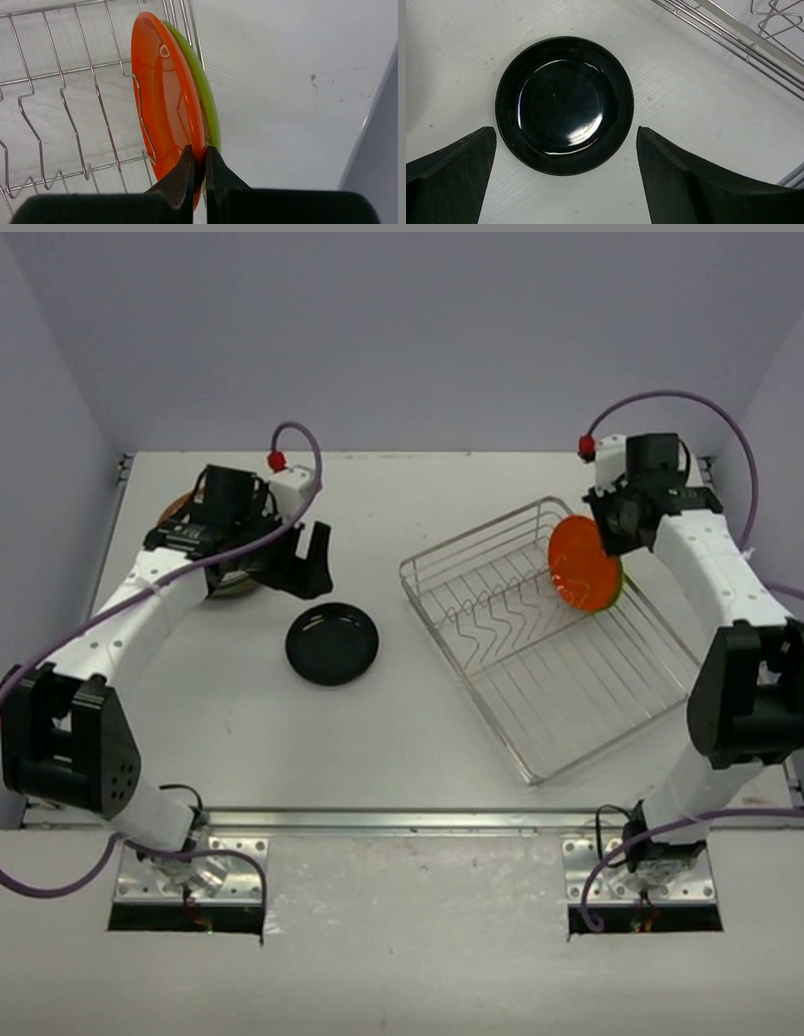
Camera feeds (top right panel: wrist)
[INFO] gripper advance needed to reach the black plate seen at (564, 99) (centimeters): 11.6
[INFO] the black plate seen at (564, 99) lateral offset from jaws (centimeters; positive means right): -0.8
